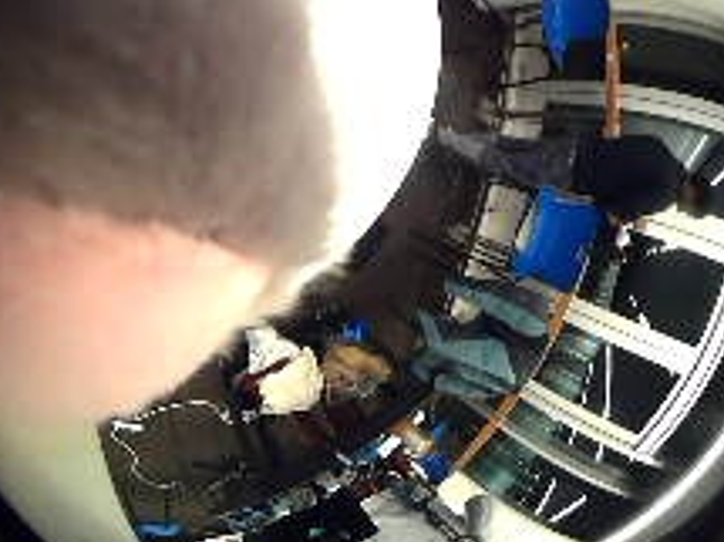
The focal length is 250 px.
Q1. Guess how far point (432,227) is from the lens. No need to be exact.
A1. ~187 cm

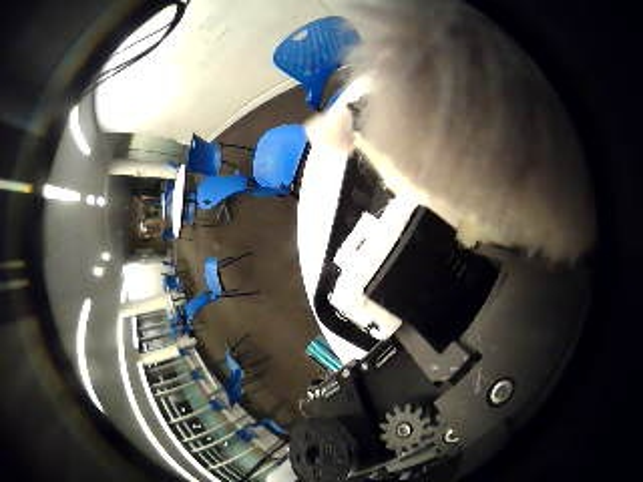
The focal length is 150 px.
Q2. Guess how far point (272,314) is from the lens. No need to be exact.
A2. ~173 cm

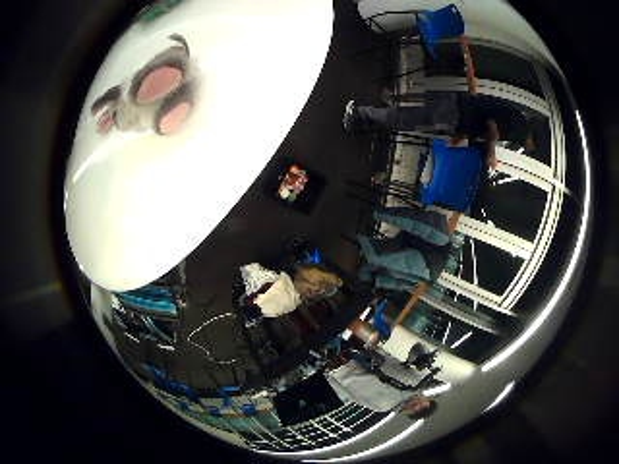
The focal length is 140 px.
Q3. Guess how far point (221,248) is from the lens. No need to be exact.
A3. ~82 cm

